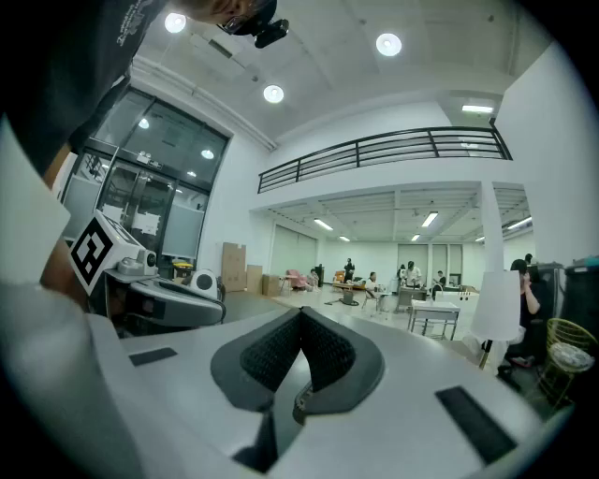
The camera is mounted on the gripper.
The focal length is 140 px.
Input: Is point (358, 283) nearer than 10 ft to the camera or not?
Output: No.
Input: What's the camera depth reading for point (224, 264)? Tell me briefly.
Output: About 10.8 ft.
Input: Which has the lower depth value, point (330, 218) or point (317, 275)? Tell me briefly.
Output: That would be point (330, 218).
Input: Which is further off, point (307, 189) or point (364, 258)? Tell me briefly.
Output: Point (364, 258) is the farther one.
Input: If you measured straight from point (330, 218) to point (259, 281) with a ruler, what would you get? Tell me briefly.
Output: Roughly 10.2 ft.
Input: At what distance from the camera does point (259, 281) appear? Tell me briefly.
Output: 14.5 ft or so.
